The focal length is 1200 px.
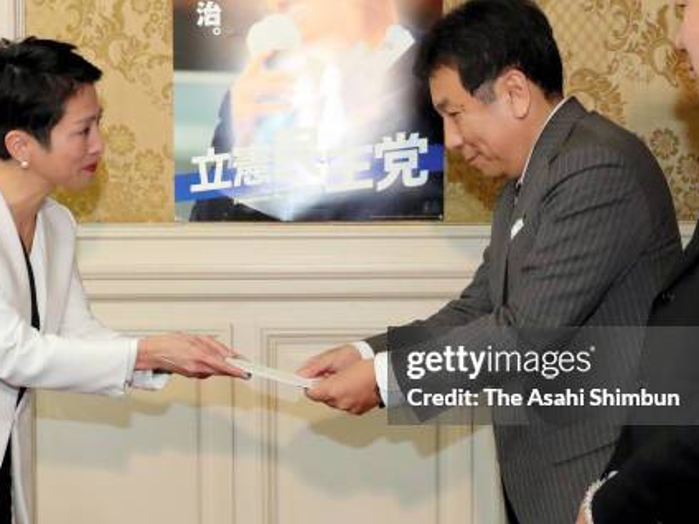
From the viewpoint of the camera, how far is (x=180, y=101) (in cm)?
326

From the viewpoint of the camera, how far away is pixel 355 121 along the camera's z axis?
3.30 metres

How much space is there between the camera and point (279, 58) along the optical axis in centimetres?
328

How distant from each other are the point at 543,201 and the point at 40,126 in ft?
3.61

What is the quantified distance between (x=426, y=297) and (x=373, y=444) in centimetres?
45

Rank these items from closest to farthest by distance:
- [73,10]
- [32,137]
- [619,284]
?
[619,284], [32,137], [73,10]

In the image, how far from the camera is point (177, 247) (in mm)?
3269

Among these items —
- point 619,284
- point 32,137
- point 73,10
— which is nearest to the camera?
point 619,284

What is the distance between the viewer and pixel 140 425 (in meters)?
3.35

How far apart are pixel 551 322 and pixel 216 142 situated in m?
1.41

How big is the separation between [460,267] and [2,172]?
1297 mm

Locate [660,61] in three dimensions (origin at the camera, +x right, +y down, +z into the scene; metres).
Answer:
(0.86, -0.55, 3.35)

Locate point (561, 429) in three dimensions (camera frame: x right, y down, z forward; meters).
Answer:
(0.38, 0.30, 2.20)

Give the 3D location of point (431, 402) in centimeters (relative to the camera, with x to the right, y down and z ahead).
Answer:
(17, 29, 247)

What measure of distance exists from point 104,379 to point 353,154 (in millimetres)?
1072

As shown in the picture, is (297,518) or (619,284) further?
(297,518)

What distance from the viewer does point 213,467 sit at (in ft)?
11.0

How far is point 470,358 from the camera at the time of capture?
7.61 ft

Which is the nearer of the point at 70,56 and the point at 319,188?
the point at 70,56

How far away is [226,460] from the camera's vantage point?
11.0 feet

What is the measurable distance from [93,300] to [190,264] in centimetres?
28

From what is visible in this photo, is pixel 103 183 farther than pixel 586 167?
Yes

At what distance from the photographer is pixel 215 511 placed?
11.1ft
